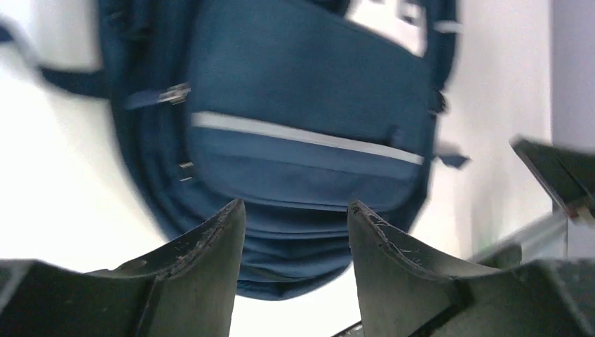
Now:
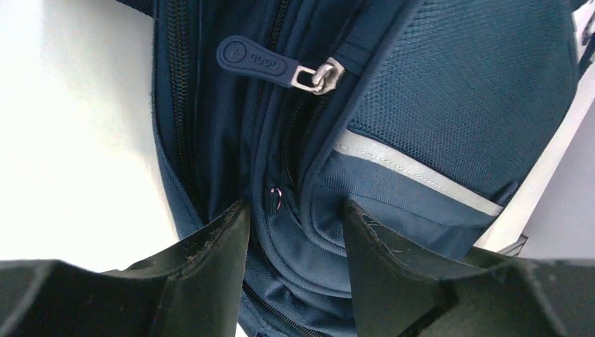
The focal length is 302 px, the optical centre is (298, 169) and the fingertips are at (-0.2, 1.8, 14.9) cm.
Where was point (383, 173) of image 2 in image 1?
[251, 138]
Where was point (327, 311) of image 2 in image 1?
[270, 253]
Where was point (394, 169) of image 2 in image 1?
[257, 133]
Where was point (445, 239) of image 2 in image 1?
[356, 184]
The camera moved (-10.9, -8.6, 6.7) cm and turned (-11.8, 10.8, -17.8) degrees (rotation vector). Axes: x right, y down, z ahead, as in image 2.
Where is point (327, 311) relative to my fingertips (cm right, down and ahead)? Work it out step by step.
In image 1: (270, 253)
Lens distortion: small
Without the rotation = (270, 253) rotated by (11.8, -10.8, 17.8) degrees = (198, 170)
Parallax in y = 170 − 311 = -141 px
Pixels from centre = 170 − 169 = 1 px
Depth = (focal length × move down − pixels from centre × move ahead) ÷ parallax = (302 × (-8.6) − 1 × 6.7) ÷ (-141) = (-2597.2 − 6.7) ÷ (-141) = -2603.9 ÷ (-141) = 18.5 cm
Right of the camera = (x − centre x) × depth ÷ focal length = (327 − 298) × 18.5 ÷ 302 = 1.8 cm
Down from the camera = (y − centre y) × depth ÷ focal length = (311 − 169) × 18.5 ÷ 302 = 8.7 cm
From the fingertips = (right, down, depth) − fingertips = (1.8, 8.7, 18.5) − (-0.2, 1.8, 14.9) = (2.0, 6.9, 3.6) cm
Between the fingers? no
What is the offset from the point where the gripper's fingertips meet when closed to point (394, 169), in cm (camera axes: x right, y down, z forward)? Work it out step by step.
In image 1: (257, 133)
Lens distortion: small
Without the rotation = (257, 133) rotated by (11.8, -10.8, 17.8) degrees = (218, 44)
Parallax in x = 218 − 394 = -176 px
Pixels from centre = 218 − 298 = -80 px
Depth = (focal length × move right − pixels from centre × move ahead) ÷ parallax = (302 × (-10.9) − (-80) × 6.7) ÷ (-176) = (-3291.8 − (-536)) ÷ (-176) = -2755.8 ÷ (-176) = 15.7 cm
Right of the camera = (x − centre x) × depth ÷ focal length = (394 − 298) × 15.7 ÷ 302 = 5.0 cm
Down from the camera = (y − centre y) × depth ÷ focal length = (169 − 169) × 15.7 ÷ 302 = 0.0 cm
From the fingertips = (right, down, depth) − fingertips = (5.0, 0.0, 15.7) − (-0.2, 1.8, 14.9) = (5.2, -1.8, 0.8) cm
Between the fingers? no
